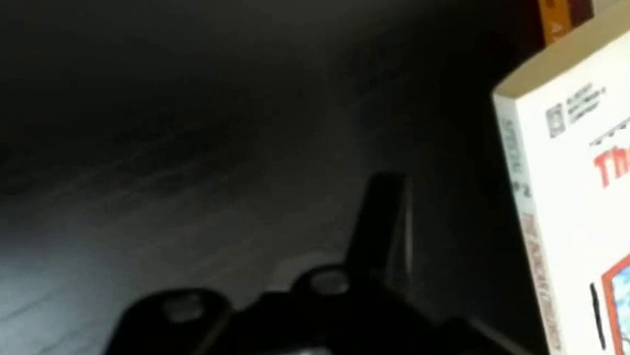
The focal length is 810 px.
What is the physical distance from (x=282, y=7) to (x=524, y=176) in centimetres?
6.3

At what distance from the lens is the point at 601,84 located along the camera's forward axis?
0.174 m

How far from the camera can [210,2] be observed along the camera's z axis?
0.160 metres

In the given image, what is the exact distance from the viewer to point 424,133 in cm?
19.8

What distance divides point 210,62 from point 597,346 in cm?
11.8

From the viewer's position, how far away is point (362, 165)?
0.623 ft

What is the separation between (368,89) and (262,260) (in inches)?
1.75

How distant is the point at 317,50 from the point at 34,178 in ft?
0.197

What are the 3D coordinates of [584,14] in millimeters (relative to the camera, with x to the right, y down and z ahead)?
(71, -43, 203)

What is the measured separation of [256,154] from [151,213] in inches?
0.94

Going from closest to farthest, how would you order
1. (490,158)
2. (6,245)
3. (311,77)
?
(6,245) → (311,77) → (490,158)

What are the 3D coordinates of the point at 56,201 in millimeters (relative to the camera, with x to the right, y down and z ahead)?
(-44, 4, 154)

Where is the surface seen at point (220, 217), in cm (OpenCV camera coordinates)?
(-1.8, 0.8, 17.3)

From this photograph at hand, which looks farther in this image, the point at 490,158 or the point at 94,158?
the point at 490,158

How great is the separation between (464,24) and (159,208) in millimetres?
85

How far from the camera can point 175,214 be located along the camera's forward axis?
0.549ft

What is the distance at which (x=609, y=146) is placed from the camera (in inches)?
7.13

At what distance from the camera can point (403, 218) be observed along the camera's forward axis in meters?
0.144

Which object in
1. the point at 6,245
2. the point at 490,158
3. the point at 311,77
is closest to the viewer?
the point at 6,245

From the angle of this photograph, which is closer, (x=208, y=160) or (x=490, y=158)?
(x=208, y=160)

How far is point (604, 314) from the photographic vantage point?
197mm

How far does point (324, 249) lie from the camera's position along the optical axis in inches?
7.47
